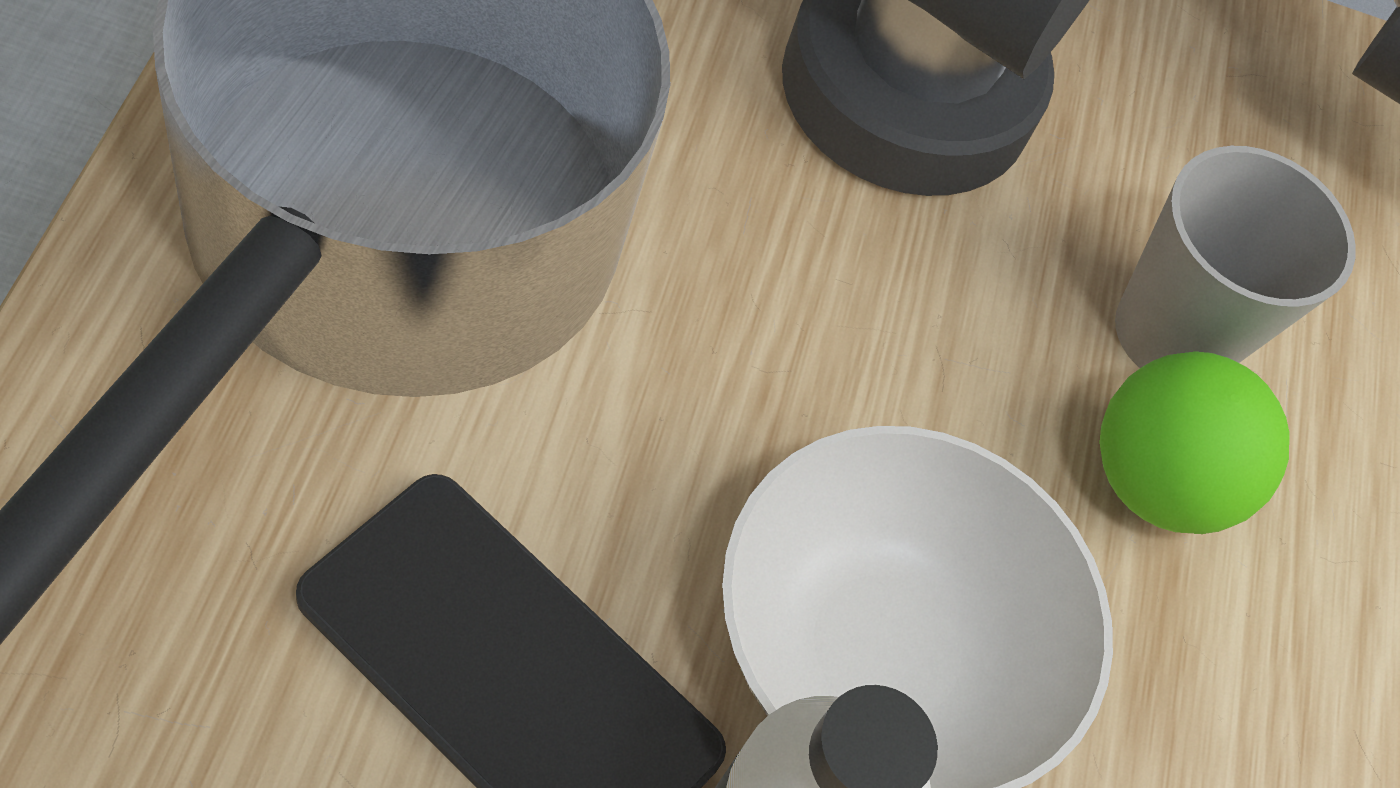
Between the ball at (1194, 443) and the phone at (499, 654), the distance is 24.9 cm.
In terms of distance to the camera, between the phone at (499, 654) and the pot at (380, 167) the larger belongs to the pot.
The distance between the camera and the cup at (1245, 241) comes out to 66.4 cm.
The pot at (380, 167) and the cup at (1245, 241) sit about 33.9 cm from each other.
